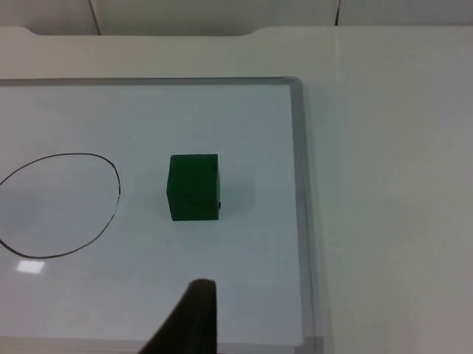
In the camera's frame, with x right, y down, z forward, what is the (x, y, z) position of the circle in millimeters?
(-198, 16, 498)

